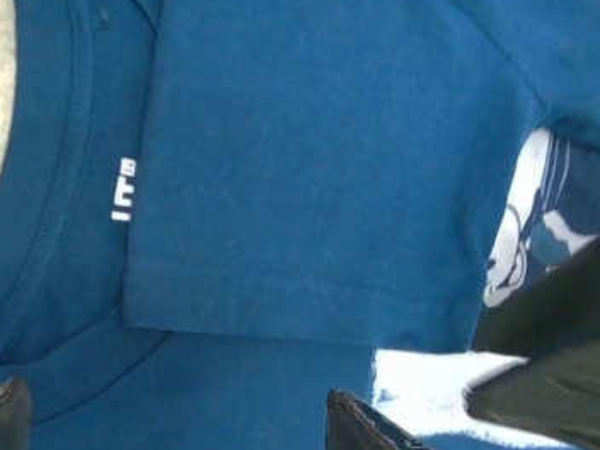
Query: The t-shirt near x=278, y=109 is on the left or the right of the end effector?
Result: Easy: right.
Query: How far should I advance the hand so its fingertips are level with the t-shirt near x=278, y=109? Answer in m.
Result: It's 0.141 m.
